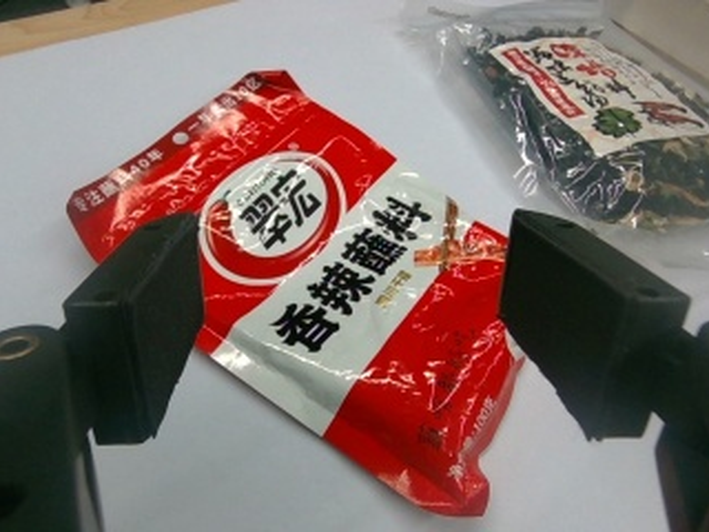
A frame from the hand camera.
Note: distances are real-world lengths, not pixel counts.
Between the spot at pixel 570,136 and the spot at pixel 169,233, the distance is 26.6 cm.
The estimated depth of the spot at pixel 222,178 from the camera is 24.5 cm.
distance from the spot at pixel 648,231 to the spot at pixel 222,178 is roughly 23.0 cm
